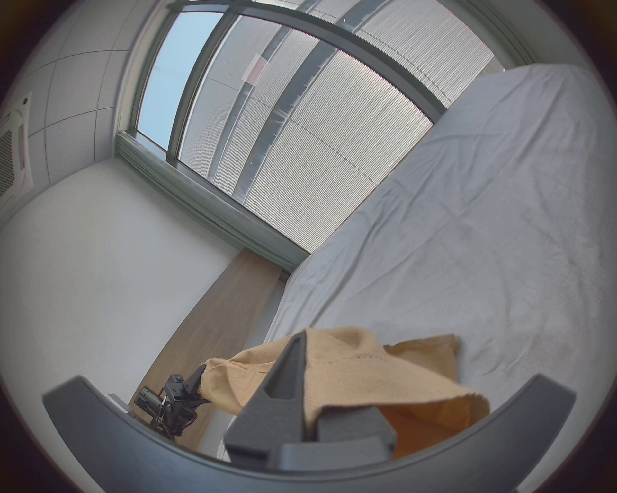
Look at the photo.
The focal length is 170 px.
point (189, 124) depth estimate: 106.1 centimetres
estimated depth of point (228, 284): 111.6 centimetres
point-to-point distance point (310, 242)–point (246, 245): 54.9 centimetres
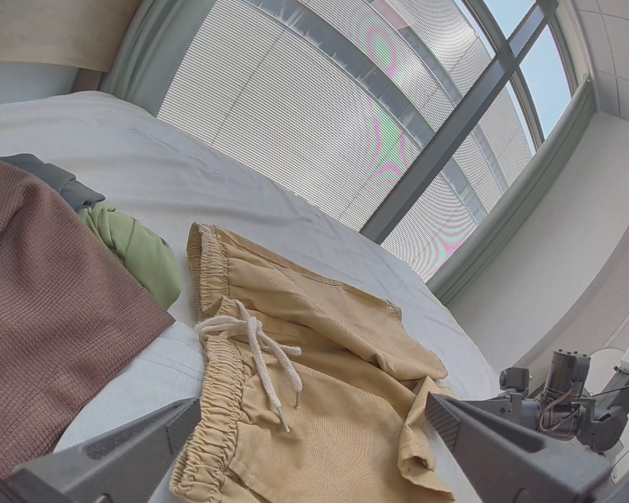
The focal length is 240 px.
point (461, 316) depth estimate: 184.9 centimetres
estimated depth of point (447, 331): 81.3 centimetres
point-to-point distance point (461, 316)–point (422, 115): 160.5 centimetres
